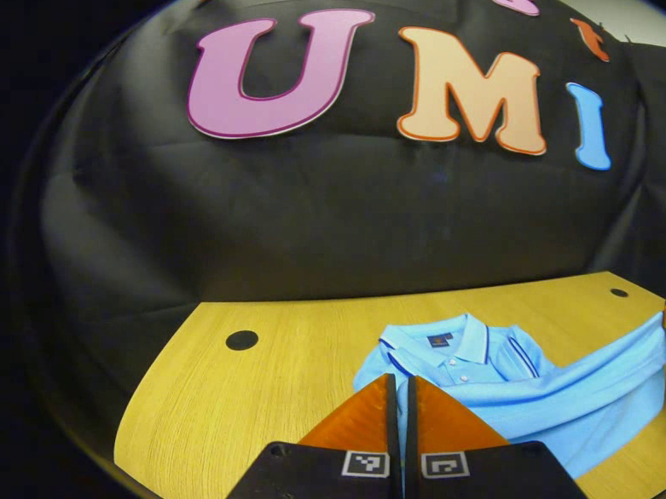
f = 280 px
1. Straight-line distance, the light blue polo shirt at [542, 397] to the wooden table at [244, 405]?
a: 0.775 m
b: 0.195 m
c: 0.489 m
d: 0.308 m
d
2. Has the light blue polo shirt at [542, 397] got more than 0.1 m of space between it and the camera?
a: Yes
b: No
a
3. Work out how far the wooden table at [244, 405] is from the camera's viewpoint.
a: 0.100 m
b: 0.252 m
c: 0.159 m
b
